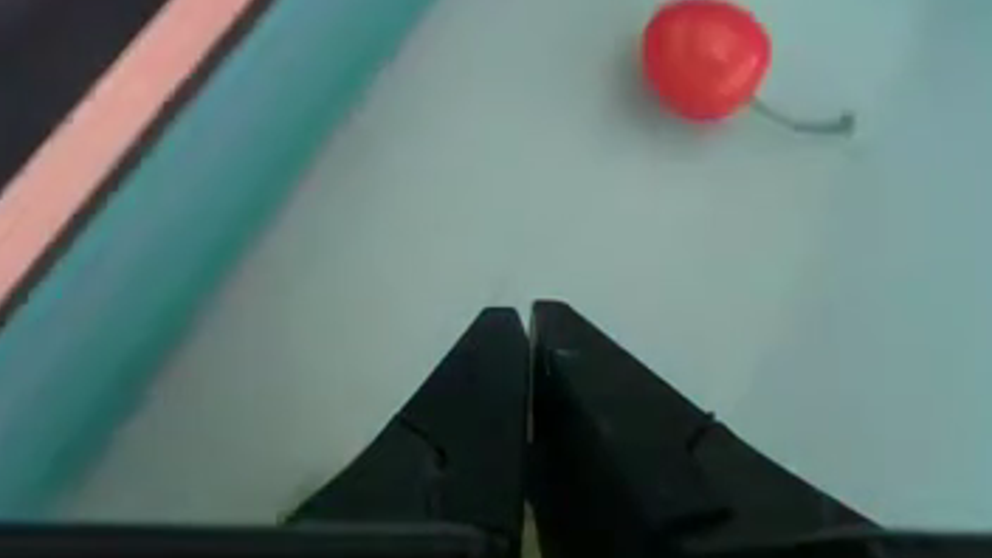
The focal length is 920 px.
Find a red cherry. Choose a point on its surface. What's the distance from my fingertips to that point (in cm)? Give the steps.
Where the fingertips would meet: at (526, 351), depth ≈ 11.0 cm
Red cherry: at (705, 43), depth ≈ 17.7 cm
Ahead = object depth - fingertip depth = 17.7 - 11.0 = 6.7 cm
Right of the fingertips ≈ 4.1 cm
Down from the fingertips ≈ -4.8 cm
Distance = √(ahead² + right² + down²) = √(6.7² + 4.1² + (-4.8)²) = 9.2 cm
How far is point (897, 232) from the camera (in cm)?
19.5
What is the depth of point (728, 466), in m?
0.067
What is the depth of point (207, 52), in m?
0.114
